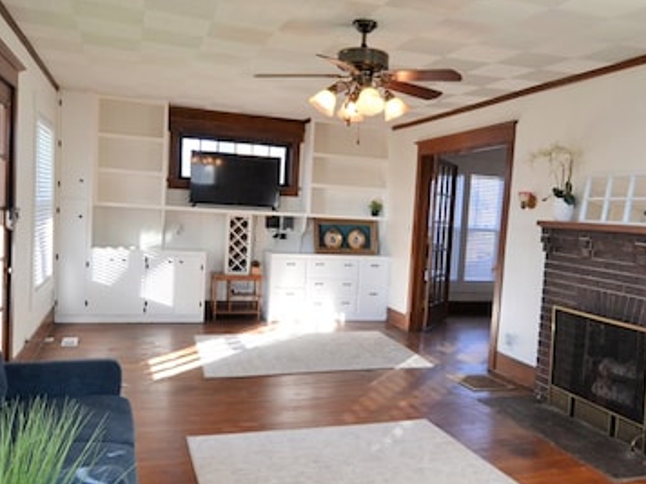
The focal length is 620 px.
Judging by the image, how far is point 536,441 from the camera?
3.87 meters

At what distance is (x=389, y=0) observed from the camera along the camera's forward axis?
3.26 metres

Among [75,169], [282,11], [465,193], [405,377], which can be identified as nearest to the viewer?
[282,11]

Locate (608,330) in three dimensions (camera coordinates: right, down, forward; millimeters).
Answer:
(1945, 605, 4050)

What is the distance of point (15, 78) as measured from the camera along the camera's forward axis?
4.39 metres

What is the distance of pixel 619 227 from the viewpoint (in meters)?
3.96

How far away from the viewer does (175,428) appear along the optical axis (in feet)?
12.8

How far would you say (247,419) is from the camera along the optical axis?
162 inches

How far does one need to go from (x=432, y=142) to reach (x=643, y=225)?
3304mm

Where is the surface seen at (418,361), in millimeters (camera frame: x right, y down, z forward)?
(928, 1159, 5854)

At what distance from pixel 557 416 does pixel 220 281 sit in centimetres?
445

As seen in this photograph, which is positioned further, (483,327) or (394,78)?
(483,327)

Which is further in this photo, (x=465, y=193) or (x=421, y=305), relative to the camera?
(x=465, y=193)

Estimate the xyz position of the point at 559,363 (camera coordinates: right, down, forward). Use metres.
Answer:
(1.79, 0.92, 4.51)

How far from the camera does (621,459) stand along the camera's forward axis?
11.8ft

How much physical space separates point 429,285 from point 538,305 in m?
2.38

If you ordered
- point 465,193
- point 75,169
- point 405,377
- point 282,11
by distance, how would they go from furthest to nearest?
point 465,193 → point 75,169 → point 405,377 → point 282,11

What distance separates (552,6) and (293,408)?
3047mm

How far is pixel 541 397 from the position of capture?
4683 millimetres

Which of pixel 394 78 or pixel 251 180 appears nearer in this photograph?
pixel 394 78

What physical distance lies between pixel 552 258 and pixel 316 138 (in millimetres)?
3874

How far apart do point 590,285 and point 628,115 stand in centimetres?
122

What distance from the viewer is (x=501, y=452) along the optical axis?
3.68 m
